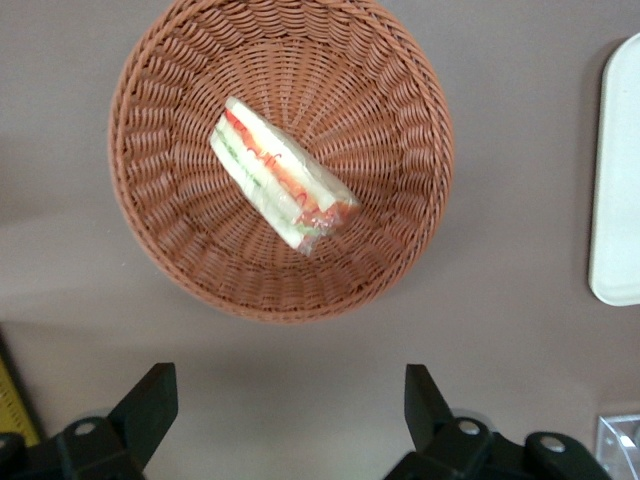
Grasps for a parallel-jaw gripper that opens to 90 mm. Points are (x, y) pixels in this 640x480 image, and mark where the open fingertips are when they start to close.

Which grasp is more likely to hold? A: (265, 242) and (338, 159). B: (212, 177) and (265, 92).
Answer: A

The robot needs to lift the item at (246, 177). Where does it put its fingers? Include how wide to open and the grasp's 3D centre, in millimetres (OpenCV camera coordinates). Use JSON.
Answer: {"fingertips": [[255, 232], [322, 145]], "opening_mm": 84, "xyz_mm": [-26, -40, 289]}

